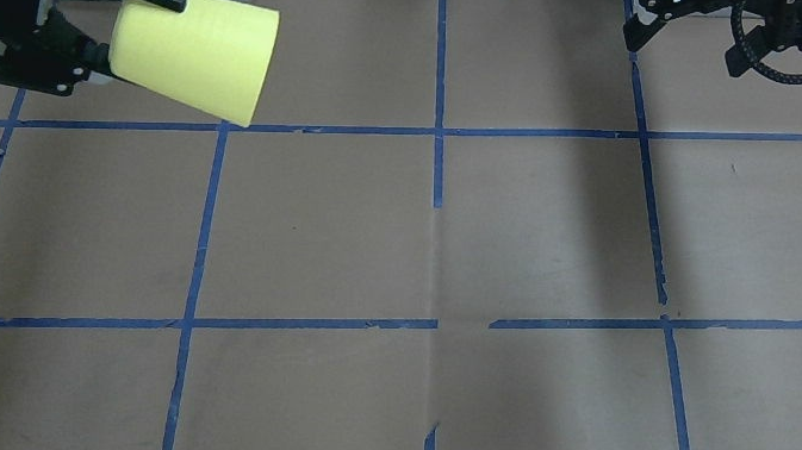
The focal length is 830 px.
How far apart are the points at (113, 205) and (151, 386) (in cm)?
21.8
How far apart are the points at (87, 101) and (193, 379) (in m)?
0.377
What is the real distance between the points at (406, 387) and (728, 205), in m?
0.411
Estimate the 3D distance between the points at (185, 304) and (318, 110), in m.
0.272
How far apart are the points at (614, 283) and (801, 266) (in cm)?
20.7
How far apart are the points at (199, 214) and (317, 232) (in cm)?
13.1
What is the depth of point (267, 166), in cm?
93.7
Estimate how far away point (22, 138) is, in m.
0.941
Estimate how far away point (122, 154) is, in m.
0.939
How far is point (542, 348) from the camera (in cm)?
84.2
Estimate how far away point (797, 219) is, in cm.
93.6
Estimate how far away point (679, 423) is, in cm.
81.3
